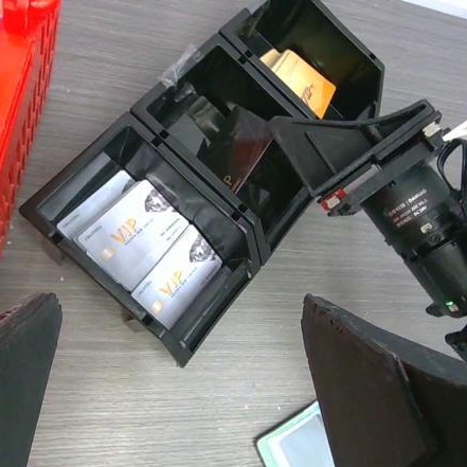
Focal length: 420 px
From the end effector fingertips to the black tray at pixel (77, 164) it is 21cm.
